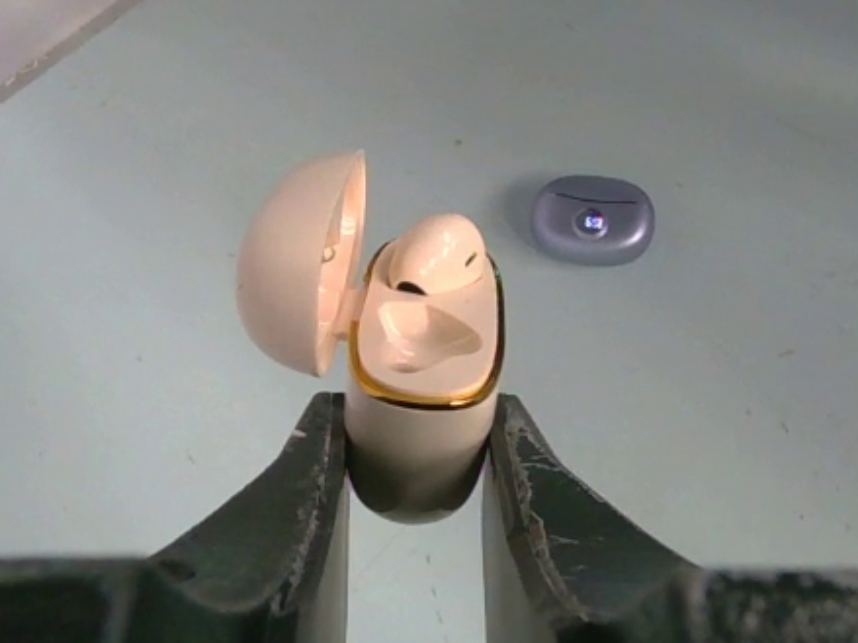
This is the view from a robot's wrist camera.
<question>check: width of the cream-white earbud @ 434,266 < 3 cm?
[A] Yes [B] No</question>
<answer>A</answer>
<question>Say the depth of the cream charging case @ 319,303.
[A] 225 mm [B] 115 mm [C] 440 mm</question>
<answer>B</answer>
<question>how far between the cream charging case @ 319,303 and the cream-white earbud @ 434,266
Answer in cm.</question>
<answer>1.9 cm.</answer>
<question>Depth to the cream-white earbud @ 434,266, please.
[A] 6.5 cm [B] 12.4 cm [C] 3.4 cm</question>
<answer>B</answer>
